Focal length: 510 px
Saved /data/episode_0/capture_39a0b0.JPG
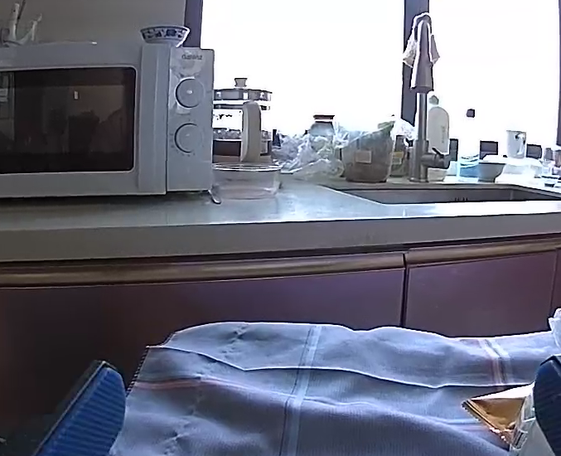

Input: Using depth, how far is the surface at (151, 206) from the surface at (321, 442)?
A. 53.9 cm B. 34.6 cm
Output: A. 53.9 cm
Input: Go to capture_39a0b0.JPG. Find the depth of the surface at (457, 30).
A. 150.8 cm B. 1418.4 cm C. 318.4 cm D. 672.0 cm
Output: A. 150.8 cm
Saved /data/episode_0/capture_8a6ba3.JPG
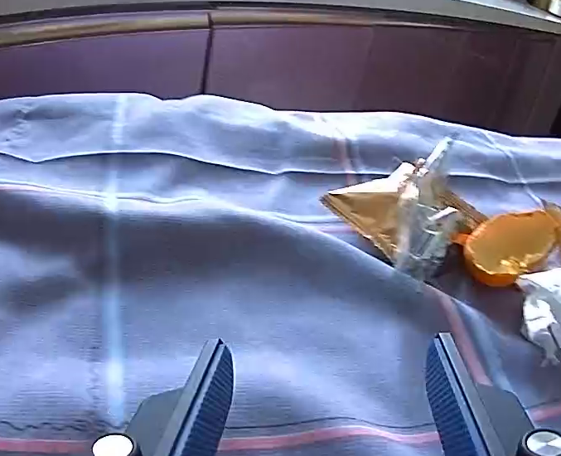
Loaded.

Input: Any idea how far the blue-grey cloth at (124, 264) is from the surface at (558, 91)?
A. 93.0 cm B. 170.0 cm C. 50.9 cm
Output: B. 170.0 cm
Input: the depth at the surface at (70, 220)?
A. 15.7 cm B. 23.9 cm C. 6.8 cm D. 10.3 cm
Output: B. 23.9 cm
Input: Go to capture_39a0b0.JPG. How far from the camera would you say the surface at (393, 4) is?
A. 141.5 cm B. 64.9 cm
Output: A. 141.5 cm
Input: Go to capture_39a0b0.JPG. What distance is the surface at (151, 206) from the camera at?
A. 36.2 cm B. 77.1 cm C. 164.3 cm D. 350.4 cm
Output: B. 77.1 cm
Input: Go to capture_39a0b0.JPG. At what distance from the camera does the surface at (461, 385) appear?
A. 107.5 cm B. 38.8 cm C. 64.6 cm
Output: B. 38.8 cm
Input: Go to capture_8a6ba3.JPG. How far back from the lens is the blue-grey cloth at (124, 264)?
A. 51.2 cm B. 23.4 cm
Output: B. 23.4 cm
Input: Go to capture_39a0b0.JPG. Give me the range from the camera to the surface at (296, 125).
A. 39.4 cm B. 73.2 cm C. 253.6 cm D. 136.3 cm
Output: D. 136.3 cm
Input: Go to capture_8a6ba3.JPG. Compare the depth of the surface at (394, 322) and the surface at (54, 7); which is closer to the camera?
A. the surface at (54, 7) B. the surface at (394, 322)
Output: B. the surface at (394, 322)
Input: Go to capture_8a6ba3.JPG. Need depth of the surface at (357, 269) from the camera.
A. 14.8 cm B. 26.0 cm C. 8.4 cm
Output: B. 26.0 cm
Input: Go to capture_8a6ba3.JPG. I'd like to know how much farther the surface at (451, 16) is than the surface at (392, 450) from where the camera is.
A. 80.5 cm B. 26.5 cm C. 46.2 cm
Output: A. 80.5 cm
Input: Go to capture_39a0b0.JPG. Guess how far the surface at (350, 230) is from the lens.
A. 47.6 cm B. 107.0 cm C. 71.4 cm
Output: C. 71.4 cm
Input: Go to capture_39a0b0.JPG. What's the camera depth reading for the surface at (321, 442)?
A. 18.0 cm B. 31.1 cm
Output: B. 31.1 cm
